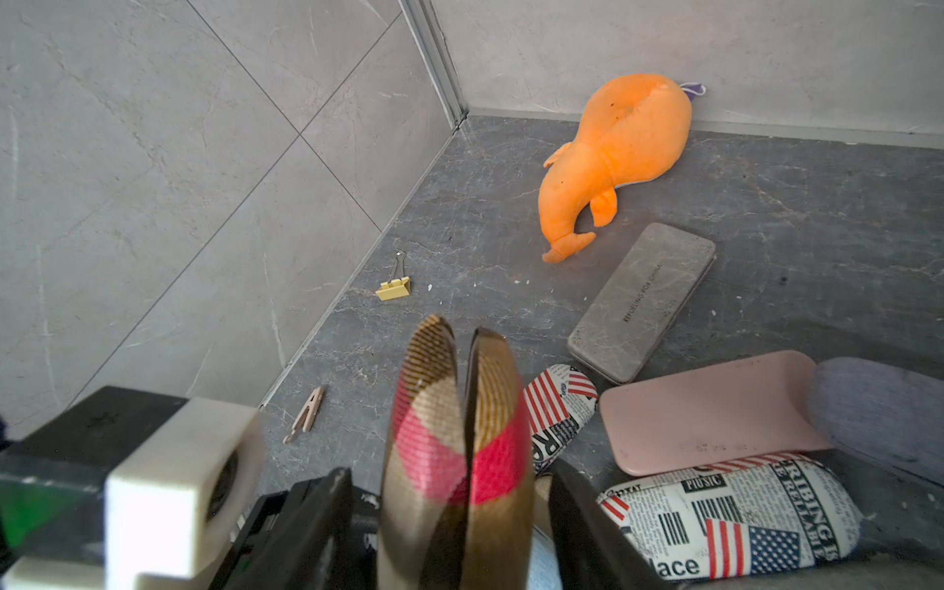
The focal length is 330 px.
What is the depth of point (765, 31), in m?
0.34
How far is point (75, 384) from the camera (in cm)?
39.2
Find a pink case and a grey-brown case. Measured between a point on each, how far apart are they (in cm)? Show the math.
Pink case: at (719, 412), depth ≈ 26.6 cm
Grey-brown case: at (614, 339), depth ≈ 32.3 cm
Gap in the image plane ≈ 7.5 cm
Depth gap = 32.3 - 26.6 = 5.7 cm
Straight-line distance = sqrt(gap in the image plane^2 + depth gap^2) = sqrt(7.5^2 + 5.7^2) = 9.4 cm
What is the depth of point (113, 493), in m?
0.08
